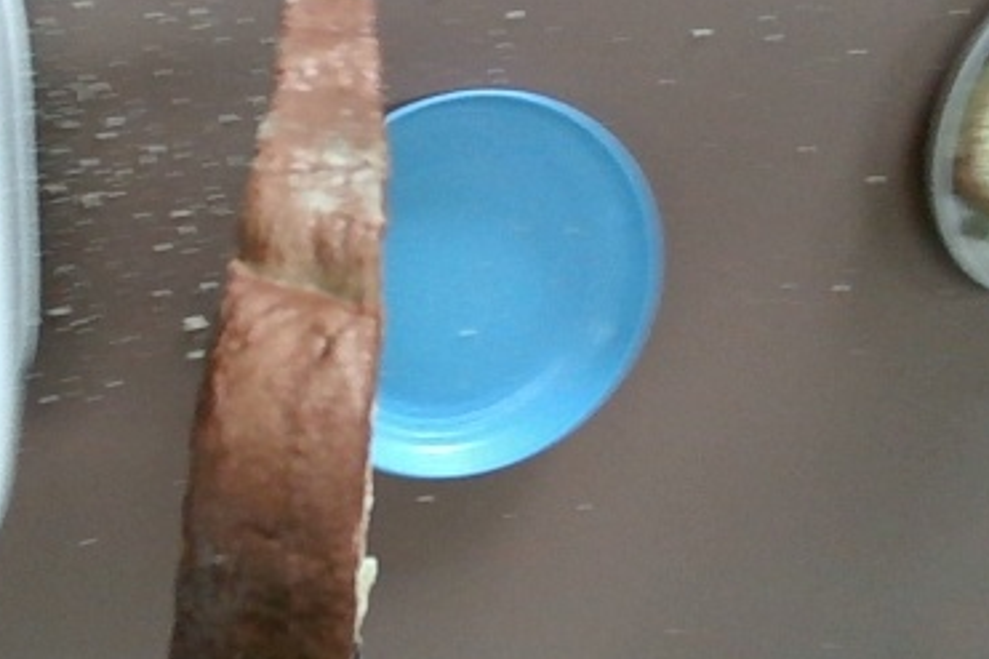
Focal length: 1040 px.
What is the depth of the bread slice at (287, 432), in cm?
9.6
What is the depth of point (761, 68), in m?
0.52
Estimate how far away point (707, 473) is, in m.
0.60
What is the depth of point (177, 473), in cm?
51.0
